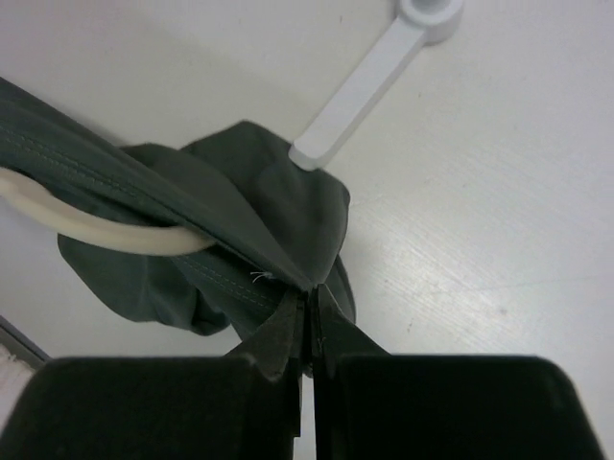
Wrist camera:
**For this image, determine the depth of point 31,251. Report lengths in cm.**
38.8 centimetres from the camera.

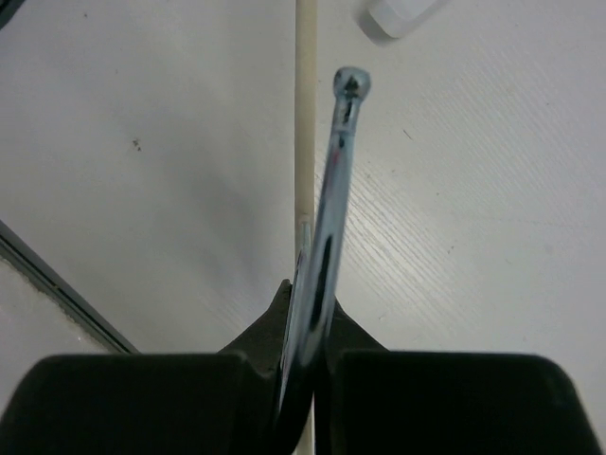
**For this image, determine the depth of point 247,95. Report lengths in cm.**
27.9 centimetres from the camera.

